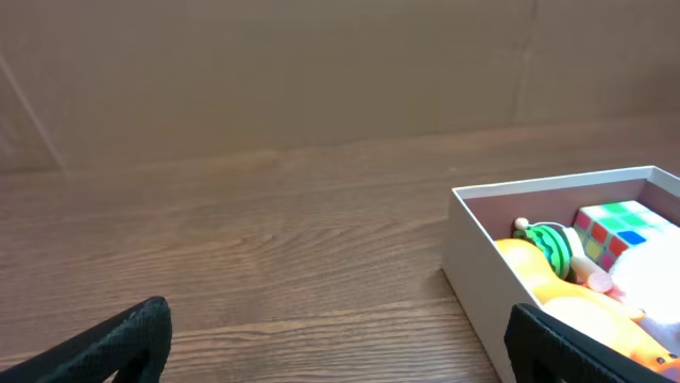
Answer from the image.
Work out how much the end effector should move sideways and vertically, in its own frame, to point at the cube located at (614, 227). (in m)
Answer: 0.236 to the right, 0.085 down
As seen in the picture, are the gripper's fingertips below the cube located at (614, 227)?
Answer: yes
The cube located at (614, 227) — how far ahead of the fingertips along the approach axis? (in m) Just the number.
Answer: 0.182
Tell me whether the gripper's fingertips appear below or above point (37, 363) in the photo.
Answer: above
